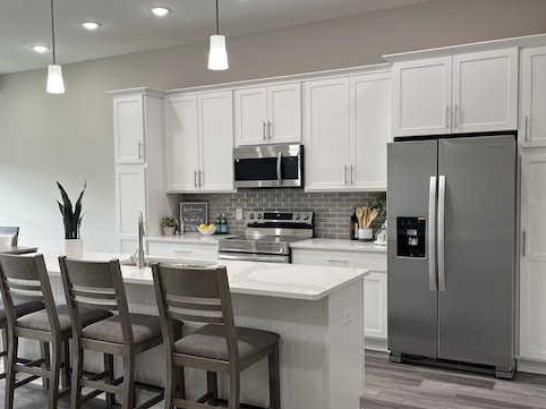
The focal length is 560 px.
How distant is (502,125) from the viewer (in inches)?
163

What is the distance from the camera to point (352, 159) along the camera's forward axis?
4998mm

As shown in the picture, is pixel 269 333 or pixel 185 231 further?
pixel 185 231

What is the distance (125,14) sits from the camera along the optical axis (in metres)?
5.06

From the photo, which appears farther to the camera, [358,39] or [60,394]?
[358,39]

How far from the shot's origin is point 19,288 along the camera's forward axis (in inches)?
128

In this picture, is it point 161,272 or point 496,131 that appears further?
point 496,131

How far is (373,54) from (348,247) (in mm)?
1804

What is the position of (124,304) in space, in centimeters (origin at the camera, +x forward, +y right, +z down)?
(290, -78, 52)

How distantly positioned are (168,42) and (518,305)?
432cm

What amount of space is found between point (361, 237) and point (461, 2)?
7.05 feet

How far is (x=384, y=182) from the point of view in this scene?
4855 mm

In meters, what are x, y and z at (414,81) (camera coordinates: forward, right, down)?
(4.41, 1.09, -0.95)

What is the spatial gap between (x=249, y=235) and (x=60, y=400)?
2.67 m

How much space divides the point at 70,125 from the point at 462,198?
4965 millimetres

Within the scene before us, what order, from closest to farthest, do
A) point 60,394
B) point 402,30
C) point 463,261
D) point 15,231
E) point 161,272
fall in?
point 161,272, point 60,394, point 463,261, point 402,30, point 15,231

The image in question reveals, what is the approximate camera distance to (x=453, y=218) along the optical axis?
413 cm

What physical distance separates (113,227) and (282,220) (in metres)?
2.27

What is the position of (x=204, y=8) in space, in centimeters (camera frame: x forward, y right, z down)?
(496, -60, -172)

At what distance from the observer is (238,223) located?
6.01 m

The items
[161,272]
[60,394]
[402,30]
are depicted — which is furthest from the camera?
[402,30]

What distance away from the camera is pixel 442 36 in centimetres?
489

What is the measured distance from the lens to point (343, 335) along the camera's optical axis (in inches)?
124
